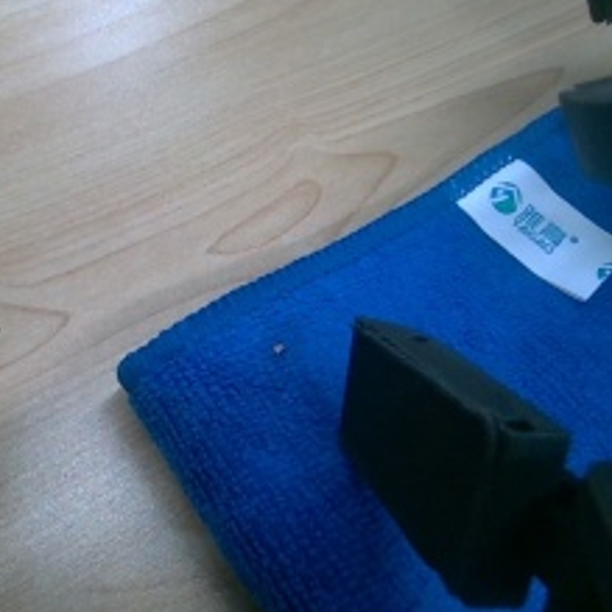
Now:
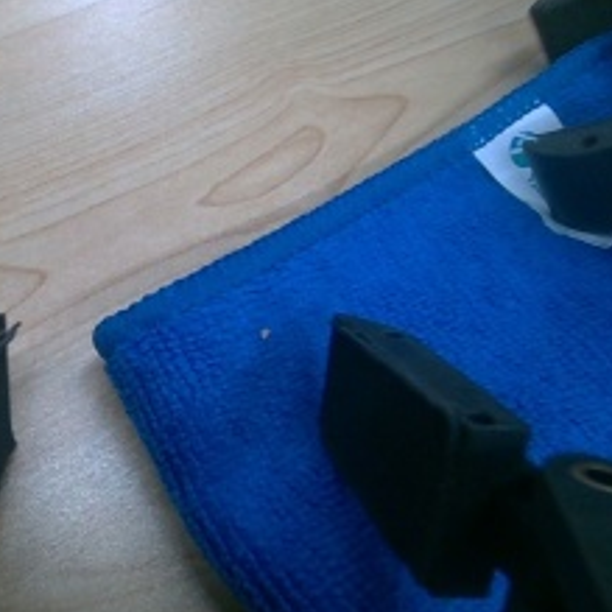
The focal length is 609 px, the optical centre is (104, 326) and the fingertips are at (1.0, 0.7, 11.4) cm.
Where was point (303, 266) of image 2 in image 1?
[309, 297]
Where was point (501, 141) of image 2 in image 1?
[482, 191]
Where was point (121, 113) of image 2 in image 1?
[136, 166]
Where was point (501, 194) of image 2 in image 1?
[485, 242]
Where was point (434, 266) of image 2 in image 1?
[422, 311]
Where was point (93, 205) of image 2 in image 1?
[111, 252]
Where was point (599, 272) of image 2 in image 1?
[570, 319]
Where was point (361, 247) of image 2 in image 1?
[362, 285]
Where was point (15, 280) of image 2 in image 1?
[41, 321]
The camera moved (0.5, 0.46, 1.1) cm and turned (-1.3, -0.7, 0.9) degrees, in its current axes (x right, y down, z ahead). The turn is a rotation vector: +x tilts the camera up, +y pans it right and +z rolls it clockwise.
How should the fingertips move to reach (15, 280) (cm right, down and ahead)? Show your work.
Same point in image 1: (41, 321)
Lens distortion: small
With the camera's turn undone = (41, 321) rotated by (1.3, 0.7, -0.9) degrees = (48, 308)
Parallax in x = 48 - 15 = 33 px
Pixels from centre = 48 - 104 = -56 px
Depth = (focal length * move right - pixels from centre * move ahead) / parallax = (609 * 0.5 - (-56) * 1.1) / 33 = (304.5 - (-61.6)) / 33 = 366.1 / 33 = 11.1 cm
Right of the camera = (x - centre x) * depth / focal length = (15 - 104) * 11.1 / 609 = -1.6 cm
Down from the camera = (y - centre y) * depth / focal length = (280 - 326) * 11.1 / 609 = -0.8 cm
Offset = (right, down, depth) - fingertips = (-1.6, -0.8, 11.1) - (1.0, 0.7, 11.4) = (-2.6, -1.5, -0.3) cm
Between the fingers? maybe
